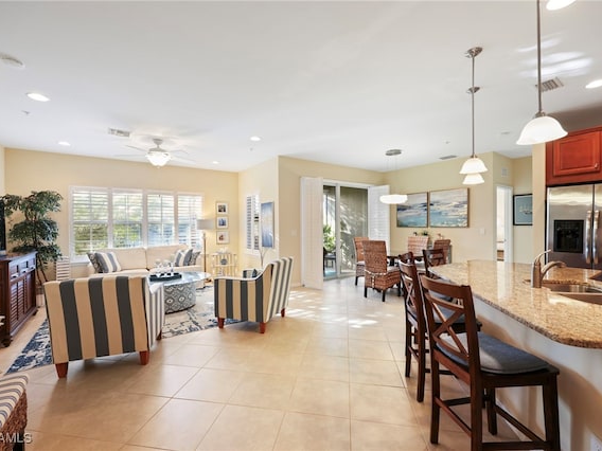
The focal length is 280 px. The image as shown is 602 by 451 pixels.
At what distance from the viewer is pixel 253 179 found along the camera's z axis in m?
6.64

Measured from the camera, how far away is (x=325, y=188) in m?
6.91

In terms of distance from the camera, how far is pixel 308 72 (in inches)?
101

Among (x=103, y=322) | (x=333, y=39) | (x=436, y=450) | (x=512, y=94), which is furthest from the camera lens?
(x=512, y=94)

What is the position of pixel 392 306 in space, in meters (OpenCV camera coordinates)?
(1.48, 1.31, 4.50)

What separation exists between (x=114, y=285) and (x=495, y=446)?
9.46 ft

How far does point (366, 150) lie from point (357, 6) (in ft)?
12.1

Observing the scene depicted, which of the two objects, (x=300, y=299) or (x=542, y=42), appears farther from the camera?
(x=300, y=299)

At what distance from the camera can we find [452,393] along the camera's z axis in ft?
7.36

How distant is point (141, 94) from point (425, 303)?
3.36 metres

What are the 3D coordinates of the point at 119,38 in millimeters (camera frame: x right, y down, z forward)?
(-1371, -1410, 2073)

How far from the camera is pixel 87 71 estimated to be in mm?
2500

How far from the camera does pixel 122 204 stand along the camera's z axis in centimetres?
591

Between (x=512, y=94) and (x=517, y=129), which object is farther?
(x=517, y=129)

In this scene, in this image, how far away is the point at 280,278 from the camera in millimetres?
3636

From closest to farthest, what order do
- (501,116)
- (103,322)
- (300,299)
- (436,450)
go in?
1. (436,450)
2. (103,322)
3. (501,116)
4. (300,299)

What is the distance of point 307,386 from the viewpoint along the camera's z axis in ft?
7.54

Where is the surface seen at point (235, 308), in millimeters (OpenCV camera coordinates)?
(-833, 1060, 3523)

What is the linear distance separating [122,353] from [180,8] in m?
2.86

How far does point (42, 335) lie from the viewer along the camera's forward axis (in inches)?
133

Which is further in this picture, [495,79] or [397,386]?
[495,79]

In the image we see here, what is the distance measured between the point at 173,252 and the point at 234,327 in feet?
10.4

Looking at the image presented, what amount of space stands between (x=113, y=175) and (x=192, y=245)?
2.22 m
